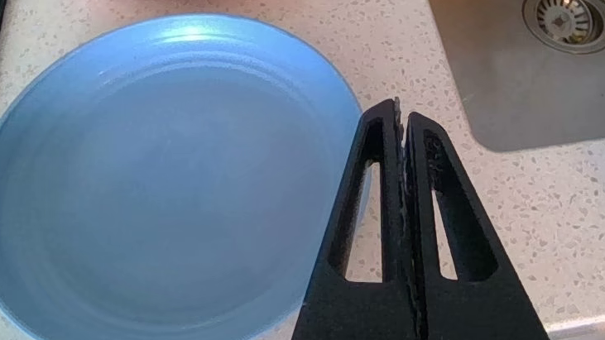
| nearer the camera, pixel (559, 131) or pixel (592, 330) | Pixel (592, 330). |
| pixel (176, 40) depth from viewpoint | 12.6 inches. |
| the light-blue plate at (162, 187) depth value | 11.7 inches. |
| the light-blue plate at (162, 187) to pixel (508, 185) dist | 7.4 inches. |
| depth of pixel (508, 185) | 11.3 inches. |
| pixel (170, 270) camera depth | 10.8 inches. |
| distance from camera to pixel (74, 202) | 11.5 inches. |
